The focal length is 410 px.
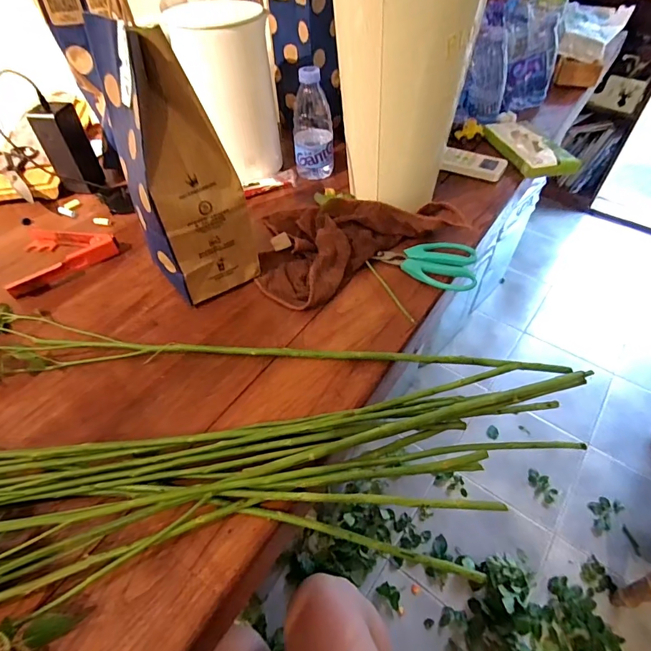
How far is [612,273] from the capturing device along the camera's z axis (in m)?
1.780

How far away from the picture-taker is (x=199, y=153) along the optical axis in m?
0.417

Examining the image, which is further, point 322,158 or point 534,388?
point 322,158

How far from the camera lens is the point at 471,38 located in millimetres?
475

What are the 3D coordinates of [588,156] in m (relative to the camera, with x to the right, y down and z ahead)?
(1.142, -0.734, 1.795)

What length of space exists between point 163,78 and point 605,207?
2344mm

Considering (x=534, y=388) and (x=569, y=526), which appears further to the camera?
(x=569, y=526)

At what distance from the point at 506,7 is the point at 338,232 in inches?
25.07

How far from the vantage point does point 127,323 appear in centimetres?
49.4

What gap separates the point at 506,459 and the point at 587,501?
212 millimetres

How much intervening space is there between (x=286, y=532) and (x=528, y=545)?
90.0cm

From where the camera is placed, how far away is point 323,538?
997mm

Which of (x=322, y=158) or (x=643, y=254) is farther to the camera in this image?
(x=643, y=254)

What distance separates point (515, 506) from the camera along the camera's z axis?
1062mm

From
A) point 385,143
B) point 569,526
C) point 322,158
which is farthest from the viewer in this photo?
point 569,526

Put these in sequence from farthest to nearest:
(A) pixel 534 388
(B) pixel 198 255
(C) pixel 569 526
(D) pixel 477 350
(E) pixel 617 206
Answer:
(E) pixel 617 206, (D) pixel 477 350, (C) pixel 569 526, (B) pixel 198 255, (A) pixel 534 388

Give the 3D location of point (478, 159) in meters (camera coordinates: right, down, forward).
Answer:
(0.260, -0.281, 0.702)

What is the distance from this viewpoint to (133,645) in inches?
11.37

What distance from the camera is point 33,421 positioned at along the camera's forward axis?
1.343ft

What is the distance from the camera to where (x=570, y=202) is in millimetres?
1901

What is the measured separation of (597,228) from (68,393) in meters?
2.117

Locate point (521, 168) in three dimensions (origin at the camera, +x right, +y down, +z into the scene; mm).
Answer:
(332, -267, 701)

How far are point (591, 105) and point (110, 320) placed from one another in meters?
1.972
